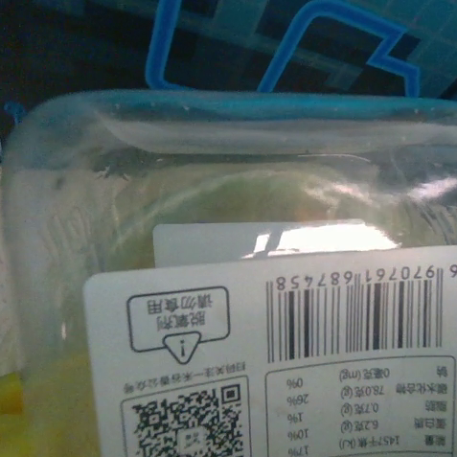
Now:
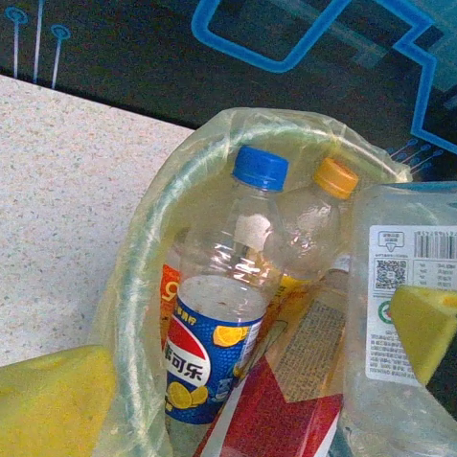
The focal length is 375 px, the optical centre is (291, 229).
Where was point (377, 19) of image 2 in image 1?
[342, 38]
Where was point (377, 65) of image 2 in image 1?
[354, 85]
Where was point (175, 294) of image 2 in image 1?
hidden
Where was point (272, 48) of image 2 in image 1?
[237, 88]
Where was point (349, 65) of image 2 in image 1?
[324, 91]
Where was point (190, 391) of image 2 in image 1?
out of view
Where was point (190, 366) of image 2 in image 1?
out of view
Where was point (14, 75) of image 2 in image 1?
out of view
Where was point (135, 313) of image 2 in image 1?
out of view
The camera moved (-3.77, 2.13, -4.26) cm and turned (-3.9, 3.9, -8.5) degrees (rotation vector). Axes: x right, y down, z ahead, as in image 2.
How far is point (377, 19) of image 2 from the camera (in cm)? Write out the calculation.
Match in image 1: (342, 38)
Lens distortion: small
Without the rotation = (342, 38) rotated by (3.9, -3.9, 8.5) degrees = (348, 15)
Parallax in x = 348 − 377 = -29 px
Pixels from centre = 348 − 291 = 57 px
Depth = (focal length × move right − pixels from centre × move ahead) ÷ parallax = (375 × (-3.77) − 57 × (-4.26)) ÷ (-29) = (-1413.75 − (-242.82)) ÷ (-29) = -1170.93 ÷ (-29) = 40.4 cm
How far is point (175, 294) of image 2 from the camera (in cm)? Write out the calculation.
Match in image 1: hidden, so can't triangulate
Depth ≈ 23.3 cm
